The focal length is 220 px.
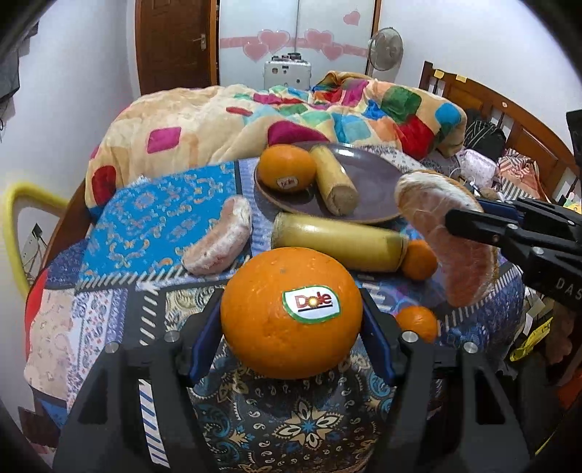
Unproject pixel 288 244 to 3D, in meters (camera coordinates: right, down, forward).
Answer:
(-0.003, 0.008, 0.172)

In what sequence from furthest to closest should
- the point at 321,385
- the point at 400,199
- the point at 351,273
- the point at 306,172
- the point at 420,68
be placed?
1. the point at 420,68
2. the point at 306,172
3. the point at 351,273
4. the point at 400,199
5. the point at 321,385

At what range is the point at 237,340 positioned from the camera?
0.080m

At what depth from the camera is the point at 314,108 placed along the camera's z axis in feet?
2.085

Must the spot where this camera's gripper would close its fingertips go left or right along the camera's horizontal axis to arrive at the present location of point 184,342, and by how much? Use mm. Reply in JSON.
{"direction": "left", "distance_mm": 40}

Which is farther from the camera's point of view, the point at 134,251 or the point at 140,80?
the point at 140,80

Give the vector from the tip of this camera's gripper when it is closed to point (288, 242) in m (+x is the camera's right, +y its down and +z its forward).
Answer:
(-0.002, -0.029, 0.041)

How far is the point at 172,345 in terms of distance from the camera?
2.57 inches

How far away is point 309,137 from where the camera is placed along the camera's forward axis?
47.2cm

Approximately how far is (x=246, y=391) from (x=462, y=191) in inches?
7.47

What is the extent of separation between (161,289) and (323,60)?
7.372ft

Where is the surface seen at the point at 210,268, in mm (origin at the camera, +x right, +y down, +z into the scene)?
(-66, 27, 171)

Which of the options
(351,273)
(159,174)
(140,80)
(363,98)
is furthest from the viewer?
(140,80)

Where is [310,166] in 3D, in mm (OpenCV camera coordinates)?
(19, -72, 227)

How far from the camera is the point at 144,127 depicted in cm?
46.9

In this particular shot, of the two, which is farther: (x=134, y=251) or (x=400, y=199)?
(x=134, y=251)

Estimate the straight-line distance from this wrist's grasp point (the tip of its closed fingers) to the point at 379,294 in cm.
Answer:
8.0

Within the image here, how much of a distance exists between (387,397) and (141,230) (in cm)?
27.8

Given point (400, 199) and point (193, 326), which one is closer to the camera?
point (193, 326)

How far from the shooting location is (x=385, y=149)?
361 mm

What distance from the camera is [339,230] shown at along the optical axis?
17.2 centimetres

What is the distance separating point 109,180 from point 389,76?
2.173 metres

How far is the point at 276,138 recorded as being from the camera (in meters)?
0.454

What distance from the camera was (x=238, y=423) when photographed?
0.310 ft

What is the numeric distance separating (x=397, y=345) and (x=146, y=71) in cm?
291.9

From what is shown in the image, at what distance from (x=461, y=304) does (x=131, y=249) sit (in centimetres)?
30.7

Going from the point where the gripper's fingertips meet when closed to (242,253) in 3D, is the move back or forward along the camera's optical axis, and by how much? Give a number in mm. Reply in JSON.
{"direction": "forward", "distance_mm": 66}
